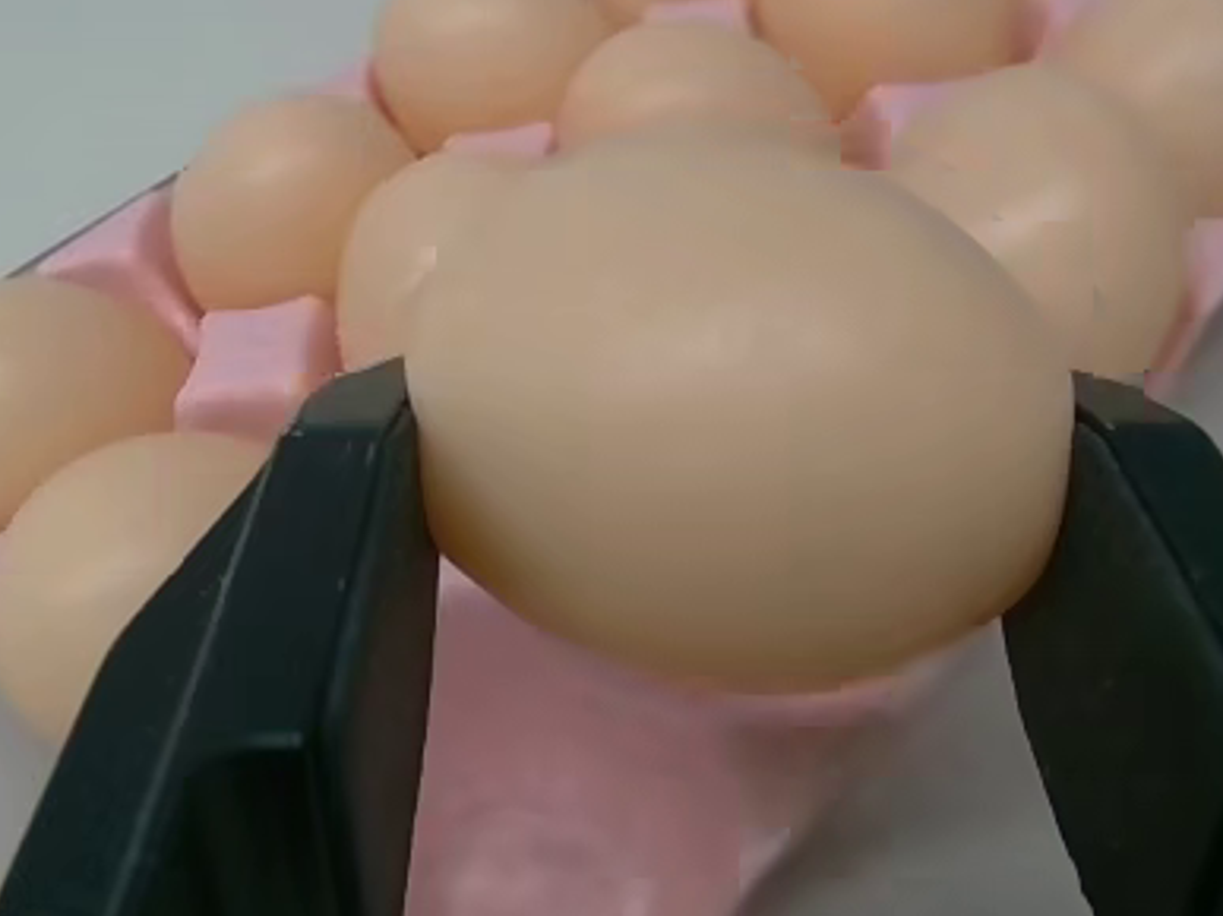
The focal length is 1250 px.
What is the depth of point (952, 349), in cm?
7.8
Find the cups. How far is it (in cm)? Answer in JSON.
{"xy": [554, 832], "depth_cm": 13.2}
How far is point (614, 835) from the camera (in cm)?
12.9
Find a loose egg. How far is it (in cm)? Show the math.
Position in the image: (728, 323)
Endpoints: (408, 374), (1066, 456)
Size in pixels = √((1066 − 408)² + (456 − 374)²) = 663 px
True size ≈ 4.5 cm
Distance = focal length × true size / size in pixels = 1250 × 4.5 / 663 = 8.5 cm
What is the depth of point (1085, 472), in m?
0.081
